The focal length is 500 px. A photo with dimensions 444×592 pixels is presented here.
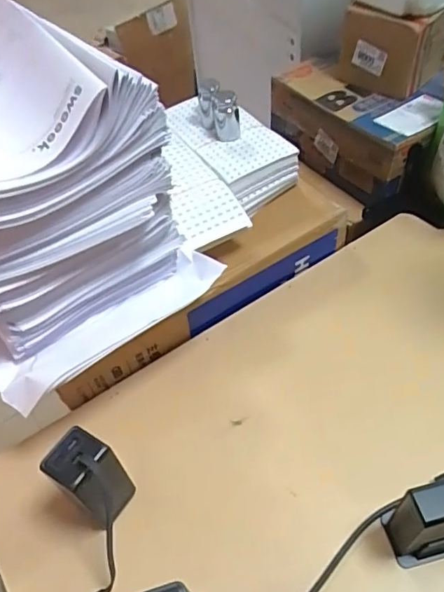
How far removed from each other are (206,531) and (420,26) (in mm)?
848

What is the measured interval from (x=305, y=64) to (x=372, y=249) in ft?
1.465

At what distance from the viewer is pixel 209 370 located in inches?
25.90

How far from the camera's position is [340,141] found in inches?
35.74

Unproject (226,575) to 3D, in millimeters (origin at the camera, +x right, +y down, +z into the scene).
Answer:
(5, 324, 558)

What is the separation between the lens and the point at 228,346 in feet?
2.270

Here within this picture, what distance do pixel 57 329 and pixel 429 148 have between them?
67.2cm

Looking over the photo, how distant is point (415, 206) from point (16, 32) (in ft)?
2.133

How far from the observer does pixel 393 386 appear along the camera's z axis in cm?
66.2

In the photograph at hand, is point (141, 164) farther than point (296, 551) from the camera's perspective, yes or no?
No

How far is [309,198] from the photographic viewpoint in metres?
0.803

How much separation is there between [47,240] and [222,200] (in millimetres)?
279

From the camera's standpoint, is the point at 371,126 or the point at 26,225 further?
the point at 371,126

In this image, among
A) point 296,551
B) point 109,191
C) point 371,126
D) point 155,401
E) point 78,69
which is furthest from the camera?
point 371,126

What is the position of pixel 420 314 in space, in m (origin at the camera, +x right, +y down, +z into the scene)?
(0.301, 0.028, 0.743)

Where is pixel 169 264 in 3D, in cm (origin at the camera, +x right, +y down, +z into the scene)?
(-6.6, -3.9, 63.0)

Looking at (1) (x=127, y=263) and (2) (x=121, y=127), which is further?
(1) (x=127, y=263)

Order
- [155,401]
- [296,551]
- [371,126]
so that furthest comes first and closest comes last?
1. [371,126]
2. [155,401]
3. [296,551]

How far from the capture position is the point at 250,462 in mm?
609

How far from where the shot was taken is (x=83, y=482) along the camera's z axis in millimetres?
456

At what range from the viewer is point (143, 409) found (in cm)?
63.7

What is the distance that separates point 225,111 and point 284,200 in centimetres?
16.2

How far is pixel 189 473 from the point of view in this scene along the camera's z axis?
2.001ft
